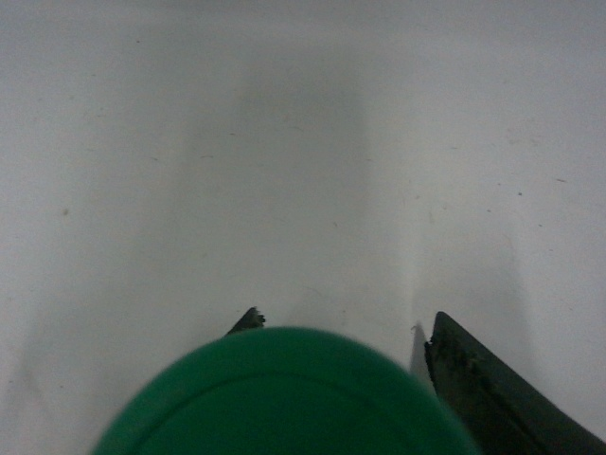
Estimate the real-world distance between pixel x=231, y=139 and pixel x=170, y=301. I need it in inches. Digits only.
2.4
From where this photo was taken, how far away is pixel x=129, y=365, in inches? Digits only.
4.2
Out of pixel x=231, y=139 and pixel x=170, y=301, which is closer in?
pixel x=170, y=301
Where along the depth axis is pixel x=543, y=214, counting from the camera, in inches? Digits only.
4.9
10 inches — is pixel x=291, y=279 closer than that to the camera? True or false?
True
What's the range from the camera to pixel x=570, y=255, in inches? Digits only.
4.6
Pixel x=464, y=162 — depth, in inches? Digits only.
5.1
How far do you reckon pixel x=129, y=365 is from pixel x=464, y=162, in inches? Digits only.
4.9
